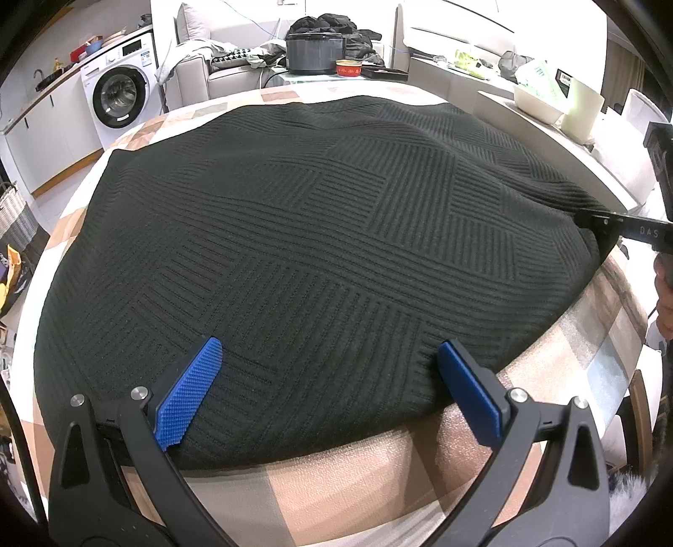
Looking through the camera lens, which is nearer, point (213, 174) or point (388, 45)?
point (213, 174)

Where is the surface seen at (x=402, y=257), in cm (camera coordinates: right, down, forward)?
(3.9, -0.4, 14.0)

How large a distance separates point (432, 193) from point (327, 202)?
0.077 metres

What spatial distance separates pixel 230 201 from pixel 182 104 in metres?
1.843

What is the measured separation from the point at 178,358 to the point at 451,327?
0.429 feet

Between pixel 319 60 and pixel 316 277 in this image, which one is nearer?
pixel 316 277

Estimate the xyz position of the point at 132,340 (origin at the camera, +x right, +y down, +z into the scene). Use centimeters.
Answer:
(-10.4, 3.9, 10.1)

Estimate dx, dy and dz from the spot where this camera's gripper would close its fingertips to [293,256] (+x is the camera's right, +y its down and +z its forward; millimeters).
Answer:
(-20, -39, 7)

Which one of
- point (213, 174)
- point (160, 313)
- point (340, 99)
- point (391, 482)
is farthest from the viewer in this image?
point (340, 99)

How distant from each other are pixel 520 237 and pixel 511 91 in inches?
37.80

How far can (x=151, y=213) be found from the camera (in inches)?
6.37

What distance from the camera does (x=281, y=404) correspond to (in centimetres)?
9.0

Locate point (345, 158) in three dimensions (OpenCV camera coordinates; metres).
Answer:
(0.010, -0.087, 0.199)

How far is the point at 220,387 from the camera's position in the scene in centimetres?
9.3

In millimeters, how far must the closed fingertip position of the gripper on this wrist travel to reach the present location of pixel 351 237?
54

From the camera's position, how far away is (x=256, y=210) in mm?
161

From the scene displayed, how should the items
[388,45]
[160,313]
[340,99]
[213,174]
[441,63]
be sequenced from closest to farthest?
[160,313] → [213,174] → [340,99] → [441,63] → [388,45]

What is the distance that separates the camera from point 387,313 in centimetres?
11.9

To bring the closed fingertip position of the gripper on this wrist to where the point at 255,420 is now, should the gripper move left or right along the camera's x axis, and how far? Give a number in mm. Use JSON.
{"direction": "left", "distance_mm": 29}

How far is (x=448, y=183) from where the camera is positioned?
0.182 m

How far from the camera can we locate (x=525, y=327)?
0.113 metres

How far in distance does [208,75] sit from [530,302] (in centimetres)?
200.4

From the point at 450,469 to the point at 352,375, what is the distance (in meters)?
0.066

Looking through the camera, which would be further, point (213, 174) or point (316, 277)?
point (213, 174)

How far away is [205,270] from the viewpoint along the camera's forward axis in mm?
131

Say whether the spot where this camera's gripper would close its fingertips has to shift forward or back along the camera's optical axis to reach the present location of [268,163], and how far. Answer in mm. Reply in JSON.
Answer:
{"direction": "forward", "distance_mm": 65}

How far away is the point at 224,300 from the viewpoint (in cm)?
12.0
